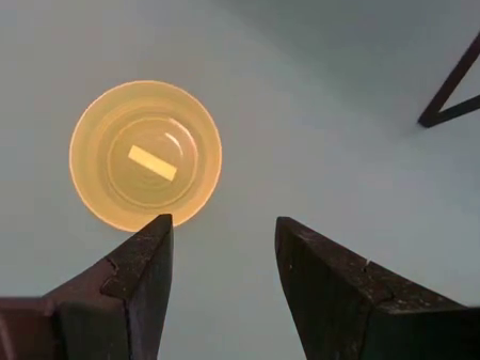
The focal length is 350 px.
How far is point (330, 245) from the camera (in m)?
0.08
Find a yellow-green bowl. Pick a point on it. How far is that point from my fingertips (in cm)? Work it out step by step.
Where the fingertips would meet: pixel (225, 228), depth: about 10.9 cm
Yellow-green bowl: pixel (102, 187), depth: about 28.7 cm
Ahead = object depth - fingertip depth = 28.7 - 10.9 = 17.8 cm
Right of the fingertips: about -8.4 cm
Down from the fingertips: about -0.4 cm
Straight-line distance = sqrt(ahead^2 + right^2 + down^2) = sqrt(17.8^2 + (-8.4)^2 + (-0.4)^2) = 19.7 cm
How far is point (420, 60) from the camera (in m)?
0.34
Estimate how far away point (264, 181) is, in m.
0.32
